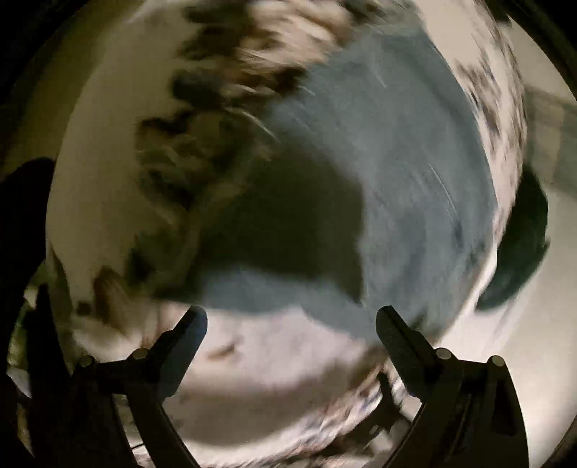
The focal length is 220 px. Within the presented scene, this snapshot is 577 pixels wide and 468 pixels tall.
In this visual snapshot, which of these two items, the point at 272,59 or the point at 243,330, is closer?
the point at 272,59

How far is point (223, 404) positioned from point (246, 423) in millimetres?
48

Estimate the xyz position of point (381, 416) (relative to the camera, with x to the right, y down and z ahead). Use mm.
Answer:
(130, 246, 222)

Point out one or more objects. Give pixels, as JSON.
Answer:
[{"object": "jeans", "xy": [379, 162]}]

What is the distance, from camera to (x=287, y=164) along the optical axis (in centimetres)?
8.7

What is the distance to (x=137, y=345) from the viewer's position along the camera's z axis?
85 millimetres

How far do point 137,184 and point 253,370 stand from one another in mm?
122

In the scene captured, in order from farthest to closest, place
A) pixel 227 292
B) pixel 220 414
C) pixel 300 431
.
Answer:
pixel 300 431 > pixel 220 414 > pixel 227 292

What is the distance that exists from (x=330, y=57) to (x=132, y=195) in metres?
0.105

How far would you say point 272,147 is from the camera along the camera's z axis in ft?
0.268

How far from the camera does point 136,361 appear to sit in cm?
5.5

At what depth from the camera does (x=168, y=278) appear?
8.3cm

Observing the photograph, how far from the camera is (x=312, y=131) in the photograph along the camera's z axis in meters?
0.085

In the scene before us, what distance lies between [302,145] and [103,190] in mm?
84

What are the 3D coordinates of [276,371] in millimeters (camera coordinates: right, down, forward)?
(-9, 86, 131)

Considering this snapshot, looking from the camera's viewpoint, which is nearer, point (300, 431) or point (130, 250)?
point (130, 250)

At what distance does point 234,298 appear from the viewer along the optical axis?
0.098 m

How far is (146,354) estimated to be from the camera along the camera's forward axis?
6.1cm
